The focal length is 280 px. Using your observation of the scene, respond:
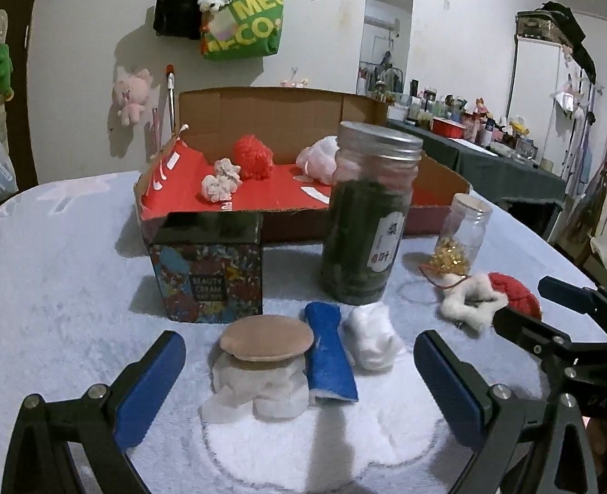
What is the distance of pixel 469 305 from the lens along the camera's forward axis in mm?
204

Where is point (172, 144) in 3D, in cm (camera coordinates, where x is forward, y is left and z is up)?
(34.3, 18.4, 14.6)

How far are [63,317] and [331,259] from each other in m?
0.220

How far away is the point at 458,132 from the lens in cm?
108.4

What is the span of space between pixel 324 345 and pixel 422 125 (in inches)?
53.64

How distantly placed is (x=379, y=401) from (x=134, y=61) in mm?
1439

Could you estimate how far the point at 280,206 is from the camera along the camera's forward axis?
1.072 feet

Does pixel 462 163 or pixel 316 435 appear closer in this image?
pixel 316 435

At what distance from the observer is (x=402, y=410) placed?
0.440ft

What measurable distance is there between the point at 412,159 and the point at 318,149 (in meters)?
0.262

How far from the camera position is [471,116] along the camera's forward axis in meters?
1.130

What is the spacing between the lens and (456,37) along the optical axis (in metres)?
1.155

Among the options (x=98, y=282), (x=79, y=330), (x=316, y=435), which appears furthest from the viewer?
(x=98, y=282)

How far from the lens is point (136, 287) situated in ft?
0.642

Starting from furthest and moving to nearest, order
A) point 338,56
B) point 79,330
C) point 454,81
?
point 454,81 → point 338,56 → point 79,330

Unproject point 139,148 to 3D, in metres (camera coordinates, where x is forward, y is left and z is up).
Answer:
(1.116, 0.791, 0.481)

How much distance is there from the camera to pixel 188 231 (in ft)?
0.513

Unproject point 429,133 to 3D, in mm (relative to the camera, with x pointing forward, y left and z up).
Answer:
(1068, -556, 502)

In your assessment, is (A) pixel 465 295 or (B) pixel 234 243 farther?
(A) pixel 465 295

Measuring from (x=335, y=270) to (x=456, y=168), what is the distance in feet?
2.837

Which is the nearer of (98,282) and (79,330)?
(79,330)

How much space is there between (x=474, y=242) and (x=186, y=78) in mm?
1293

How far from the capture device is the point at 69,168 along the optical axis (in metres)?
1.018
